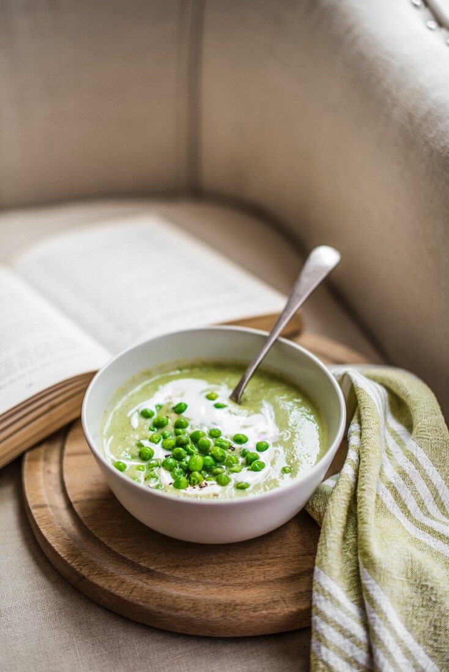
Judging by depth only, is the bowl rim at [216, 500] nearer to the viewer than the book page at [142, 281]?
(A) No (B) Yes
B
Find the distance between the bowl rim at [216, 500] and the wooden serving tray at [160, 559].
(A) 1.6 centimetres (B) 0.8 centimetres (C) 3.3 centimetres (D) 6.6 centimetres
D
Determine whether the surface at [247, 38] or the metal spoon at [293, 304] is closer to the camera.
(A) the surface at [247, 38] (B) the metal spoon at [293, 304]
B
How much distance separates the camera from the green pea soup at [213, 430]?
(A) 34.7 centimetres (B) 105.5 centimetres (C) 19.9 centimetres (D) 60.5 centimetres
D
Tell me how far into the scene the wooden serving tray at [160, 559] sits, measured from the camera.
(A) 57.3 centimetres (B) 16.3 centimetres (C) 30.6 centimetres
A
